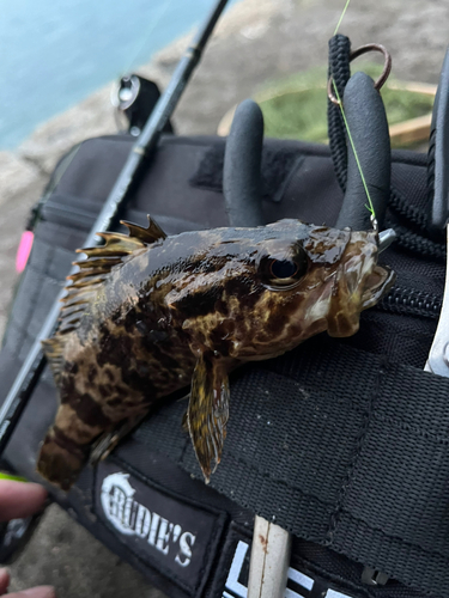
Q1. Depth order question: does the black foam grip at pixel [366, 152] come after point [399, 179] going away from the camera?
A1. no

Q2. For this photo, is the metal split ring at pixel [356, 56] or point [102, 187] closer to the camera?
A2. the metal split ring at pixel [356, 56]

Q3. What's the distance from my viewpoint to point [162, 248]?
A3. ~257 millimetres

